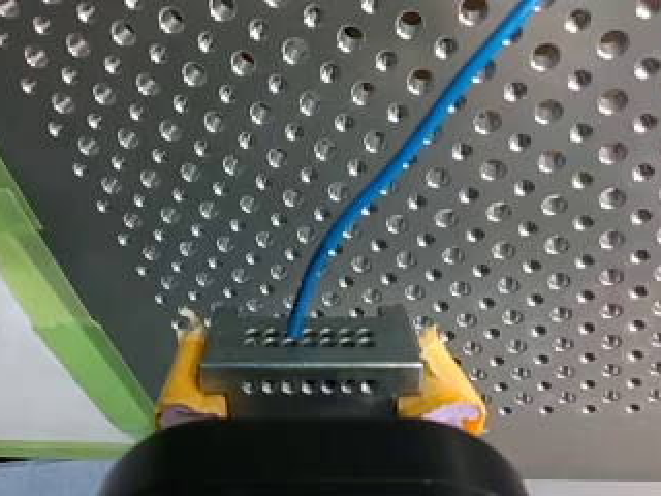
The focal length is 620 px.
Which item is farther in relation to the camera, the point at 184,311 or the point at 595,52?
the point at 184,311

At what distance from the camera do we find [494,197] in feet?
0.809

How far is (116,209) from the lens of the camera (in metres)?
0.283

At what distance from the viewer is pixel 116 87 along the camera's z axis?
9.45 inches

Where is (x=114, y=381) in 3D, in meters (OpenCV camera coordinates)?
(-0.134, 0.083, 0.378)

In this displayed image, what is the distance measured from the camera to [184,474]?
2.96 inches

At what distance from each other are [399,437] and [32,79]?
0.739ft

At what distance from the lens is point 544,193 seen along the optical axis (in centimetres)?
24.2

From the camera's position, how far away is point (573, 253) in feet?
0.850

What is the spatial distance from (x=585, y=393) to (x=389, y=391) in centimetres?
24.1

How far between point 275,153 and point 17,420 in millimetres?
324

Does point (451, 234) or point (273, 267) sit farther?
point (273, 267)

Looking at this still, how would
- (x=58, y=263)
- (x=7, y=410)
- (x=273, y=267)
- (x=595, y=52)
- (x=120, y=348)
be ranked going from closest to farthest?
(x=595, y=52)
(x=273, y=267)
(x=58, y=263)
(x=120, y=348)
(x=7, y=410)

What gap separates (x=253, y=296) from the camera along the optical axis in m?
0.306

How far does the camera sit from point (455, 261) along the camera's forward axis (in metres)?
0.272

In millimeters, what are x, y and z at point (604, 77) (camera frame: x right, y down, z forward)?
(89, -55, 210)

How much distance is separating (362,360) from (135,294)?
239 millimetres
